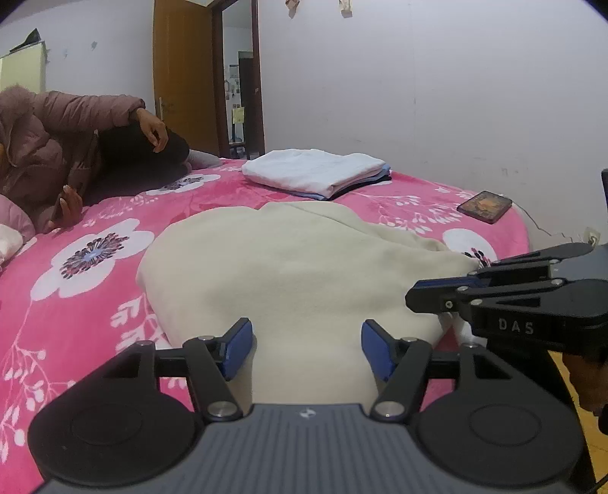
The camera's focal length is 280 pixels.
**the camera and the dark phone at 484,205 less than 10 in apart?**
No

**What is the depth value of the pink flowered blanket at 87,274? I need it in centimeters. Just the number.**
32.4

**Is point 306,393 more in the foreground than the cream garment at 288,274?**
Yes

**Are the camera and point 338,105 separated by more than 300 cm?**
No

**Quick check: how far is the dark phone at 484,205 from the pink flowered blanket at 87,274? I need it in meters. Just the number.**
0.686

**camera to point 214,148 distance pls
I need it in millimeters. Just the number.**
2565

